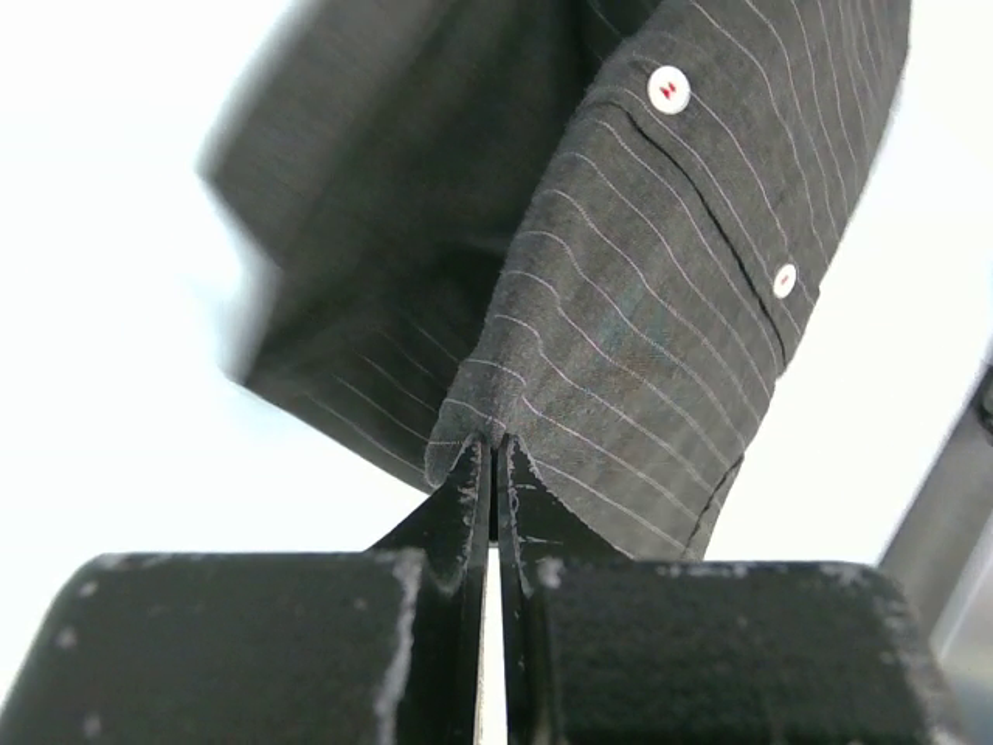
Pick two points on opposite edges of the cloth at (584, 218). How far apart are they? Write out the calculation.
Real size ~ 24.2 cm
Edge pixels: (242, 109), (817, 293)
Apparent size = sqrt((817 - 242)**2 + (293 - 109)**2) = 604 px
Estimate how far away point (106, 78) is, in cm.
18.6
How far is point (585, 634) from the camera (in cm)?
2.9
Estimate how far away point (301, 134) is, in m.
0.209
